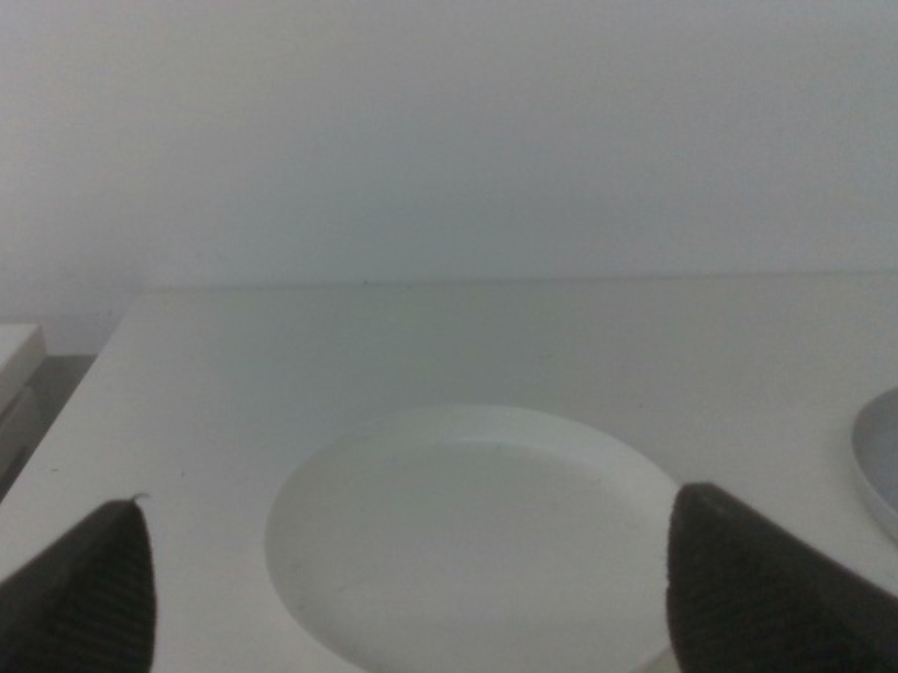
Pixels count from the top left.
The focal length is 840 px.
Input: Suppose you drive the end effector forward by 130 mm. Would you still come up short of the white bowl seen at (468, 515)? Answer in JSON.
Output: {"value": true}
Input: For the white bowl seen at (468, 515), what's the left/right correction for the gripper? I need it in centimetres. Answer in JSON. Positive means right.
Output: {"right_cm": 3.5}
